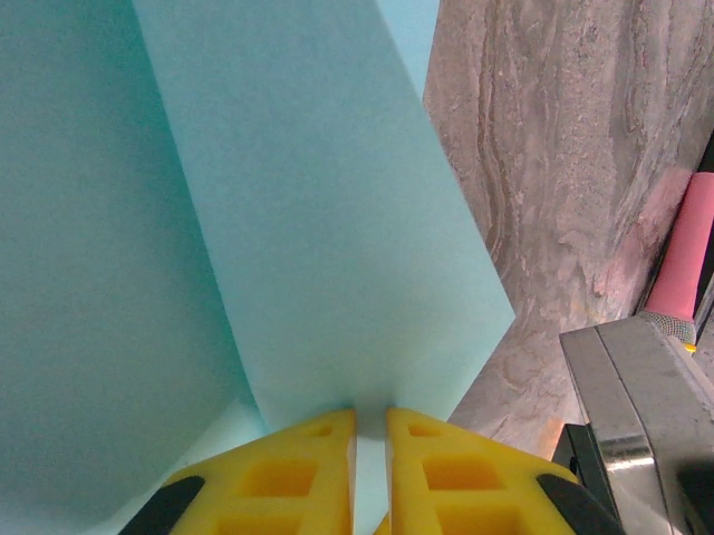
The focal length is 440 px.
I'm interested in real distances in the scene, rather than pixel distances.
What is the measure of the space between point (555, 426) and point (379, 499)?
0.820 feet

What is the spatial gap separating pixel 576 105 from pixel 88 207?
0.560 feet

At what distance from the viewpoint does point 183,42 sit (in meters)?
0.06

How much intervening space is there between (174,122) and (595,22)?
0.528ft

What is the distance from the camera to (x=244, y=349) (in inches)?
3.32

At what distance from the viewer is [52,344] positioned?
65mm

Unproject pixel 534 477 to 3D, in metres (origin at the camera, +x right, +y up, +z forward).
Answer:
(0.024, -0.030, 0.062)

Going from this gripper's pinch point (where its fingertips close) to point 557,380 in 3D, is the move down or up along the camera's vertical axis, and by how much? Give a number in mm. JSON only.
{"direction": "down", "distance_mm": 38}

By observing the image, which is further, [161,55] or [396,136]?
[396,136]

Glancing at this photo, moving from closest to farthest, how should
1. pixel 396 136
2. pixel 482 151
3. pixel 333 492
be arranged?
pixel 333 492 < pixel 396 136 < pixel 482 151

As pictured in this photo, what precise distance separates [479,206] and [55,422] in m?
0.12

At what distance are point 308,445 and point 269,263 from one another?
0.106 ft

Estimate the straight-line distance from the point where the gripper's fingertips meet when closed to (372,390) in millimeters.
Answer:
12

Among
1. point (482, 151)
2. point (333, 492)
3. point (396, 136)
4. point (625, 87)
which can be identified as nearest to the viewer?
point (333, 492)

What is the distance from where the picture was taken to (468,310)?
4.27 inches

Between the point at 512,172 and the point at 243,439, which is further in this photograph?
the point at 512,172

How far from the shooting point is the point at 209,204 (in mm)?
71

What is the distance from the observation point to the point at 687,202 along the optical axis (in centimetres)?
38.8

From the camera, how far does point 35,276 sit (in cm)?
6.1

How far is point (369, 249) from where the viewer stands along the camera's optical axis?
0.09m

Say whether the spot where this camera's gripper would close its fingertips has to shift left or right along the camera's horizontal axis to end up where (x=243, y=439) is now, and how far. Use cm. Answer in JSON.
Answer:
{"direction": "left", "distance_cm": 2.8}

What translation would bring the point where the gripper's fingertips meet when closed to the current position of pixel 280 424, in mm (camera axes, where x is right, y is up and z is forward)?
(-19, 1, 3)

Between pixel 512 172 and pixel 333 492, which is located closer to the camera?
pixel 333 492

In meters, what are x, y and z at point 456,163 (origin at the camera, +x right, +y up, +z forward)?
(0.027, 0.030, 0.124)

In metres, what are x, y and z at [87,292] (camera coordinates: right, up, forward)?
(-0.042, -0.004, 0.066)

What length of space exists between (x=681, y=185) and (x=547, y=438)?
0.801ft

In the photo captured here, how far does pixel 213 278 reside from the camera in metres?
0.08
